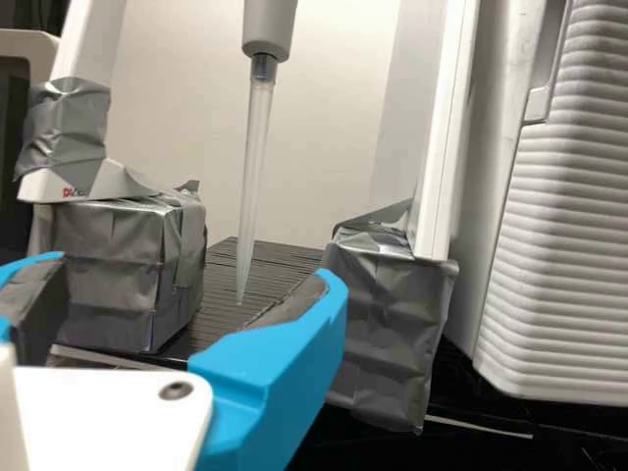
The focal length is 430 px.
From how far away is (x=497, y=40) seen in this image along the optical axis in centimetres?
29.9

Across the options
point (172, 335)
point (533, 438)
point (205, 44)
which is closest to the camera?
point (533, 438)

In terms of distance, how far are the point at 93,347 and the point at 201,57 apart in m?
0.646

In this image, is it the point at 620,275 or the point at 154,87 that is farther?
the point at 154,87

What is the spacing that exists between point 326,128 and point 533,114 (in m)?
0.571

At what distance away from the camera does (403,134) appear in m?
0.434

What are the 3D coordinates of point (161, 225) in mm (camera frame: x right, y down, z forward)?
(-112, -8, 317)

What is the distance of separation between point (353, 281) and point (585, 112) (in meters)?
0.160

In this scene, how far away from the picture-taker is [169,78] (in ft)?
2.734

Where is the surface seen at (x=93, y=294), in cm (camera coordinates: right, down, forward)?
(-16.5, 4.4, 32.5)

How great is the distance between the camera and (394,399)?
289 mm

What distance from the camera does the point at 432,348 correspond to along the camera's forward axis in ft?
0.916

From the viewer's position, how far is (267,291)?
52.8cm

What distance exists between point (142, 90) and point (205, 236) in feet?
1.867

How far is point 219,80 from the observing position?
32.15 inches

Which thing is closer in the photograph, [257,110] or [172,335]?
[257,110]

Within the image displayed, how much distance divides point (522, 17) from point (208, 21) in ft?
2.218

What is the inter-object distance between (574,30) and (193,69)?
0.724m

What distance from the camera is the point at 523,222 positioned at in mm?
256

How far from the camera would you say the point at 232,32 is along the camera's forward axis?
2.623ft

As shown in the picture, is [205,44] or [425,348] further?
[205,44]

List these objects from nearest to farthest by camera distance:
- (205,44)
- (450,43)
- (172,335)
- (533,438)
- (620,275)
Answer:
(620,275) < (450,43) < (533,438) < (172,335) < (205,44)

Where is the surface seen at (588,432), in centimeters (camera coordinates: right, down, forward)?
(19.8, 14.1, 31.2)
